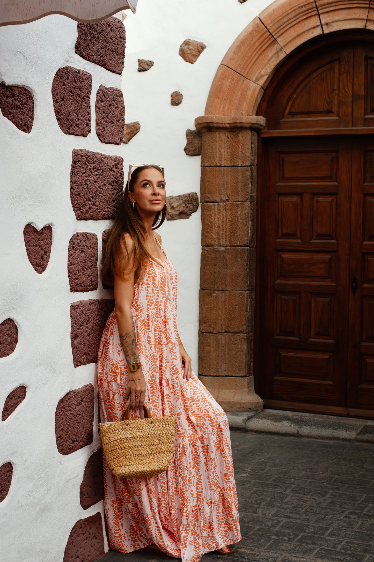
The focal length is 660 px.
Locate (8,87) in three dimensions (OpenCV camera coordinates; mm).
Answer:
(-598, -646, 2195)

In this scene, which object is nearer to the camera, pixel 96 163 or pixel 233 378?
pixel 96 163

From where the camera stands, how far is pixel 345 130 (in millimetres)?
5082

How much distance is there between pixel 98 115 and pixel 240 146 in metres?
2.62

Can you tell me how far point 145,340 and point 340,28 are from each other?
3241 mm

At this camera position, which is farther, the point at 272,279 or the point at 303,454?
the point at 272,279

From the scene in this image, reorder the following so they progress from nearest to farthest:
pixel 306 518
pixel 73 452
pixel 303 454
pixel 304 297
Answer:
pixel 73 452, pixel 306 518, pixel 303 454, pixel 304 297

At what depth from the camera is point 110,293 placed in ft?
9.52

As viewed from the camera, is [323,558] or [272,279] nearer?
[323,558]

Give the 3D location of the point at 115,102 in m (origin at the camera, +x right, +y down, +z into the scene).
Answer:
(-0.31, -0.77, 2.84)

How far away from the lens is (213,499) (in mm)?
2961

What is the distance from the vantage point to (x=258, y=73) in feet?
16.9

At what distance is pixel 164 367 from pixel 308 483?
1585 millimetres

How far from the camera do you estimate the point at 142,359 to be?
2.84 meters

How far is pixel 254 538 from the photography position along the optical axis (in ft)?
10.4

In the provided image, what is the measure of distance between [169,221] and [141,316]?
105 inches

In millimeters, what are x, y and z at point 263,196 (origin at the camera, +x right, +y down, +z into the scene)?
(627, -696, 5398)

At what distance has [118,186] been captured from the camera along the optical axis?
2.92 m

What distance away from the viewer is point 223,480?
2.96 m

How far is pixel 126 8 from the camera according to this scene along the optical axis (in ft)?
6.67

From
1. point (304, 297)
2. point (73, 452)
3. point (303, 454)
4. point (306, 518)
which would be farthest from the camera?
point (304, 297)

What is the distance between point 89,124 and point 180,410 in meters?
1.29

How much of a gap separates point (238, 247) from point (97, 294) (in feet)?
8.44
